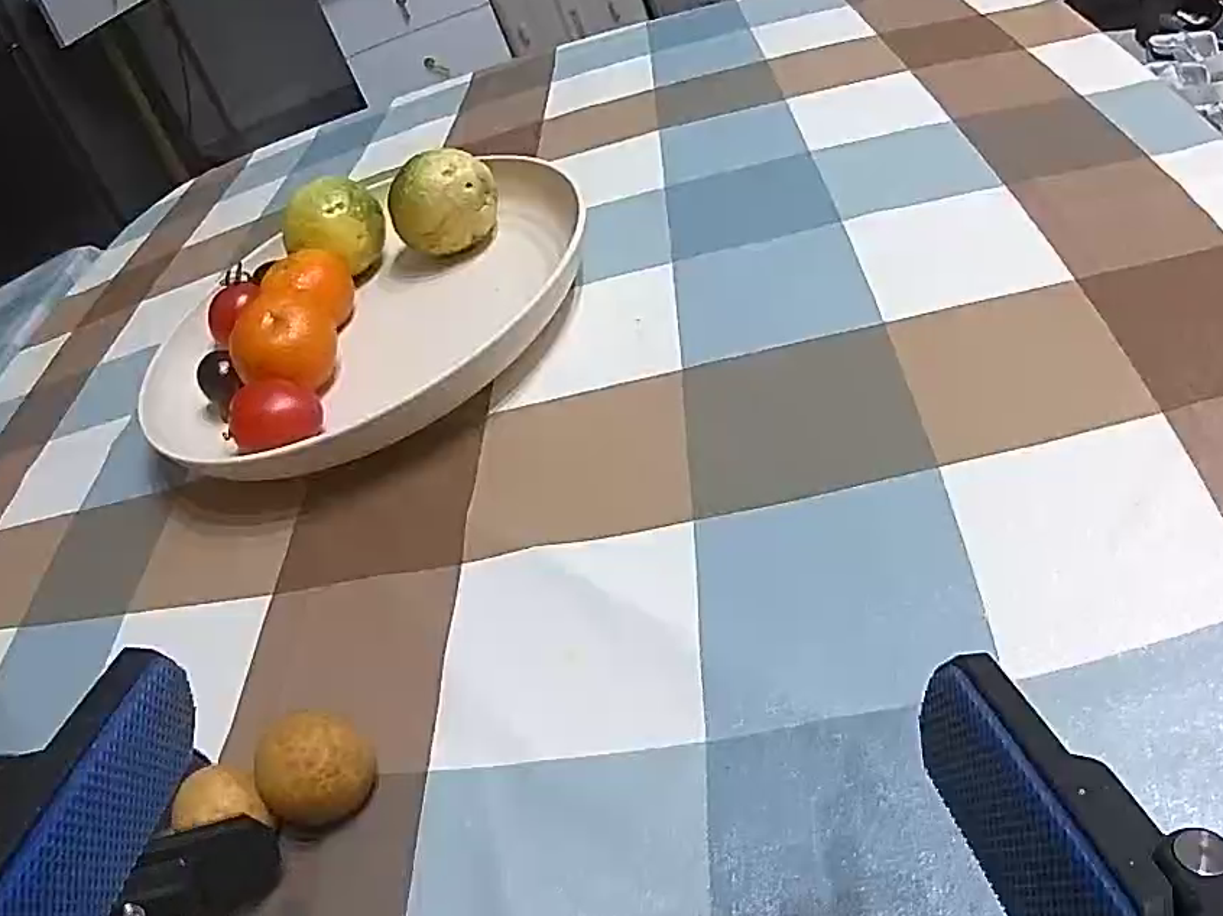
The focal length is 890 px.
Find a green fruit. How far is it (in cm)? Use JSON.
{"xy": [440, 198], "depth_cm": 35.6}
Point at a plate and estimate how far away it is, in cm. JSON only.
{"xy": [431, 335], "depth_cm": 34.3}
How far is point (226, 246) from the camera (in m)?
0.53
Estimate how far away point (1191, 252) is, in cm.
23.4
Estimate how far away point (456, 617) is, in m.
0.23
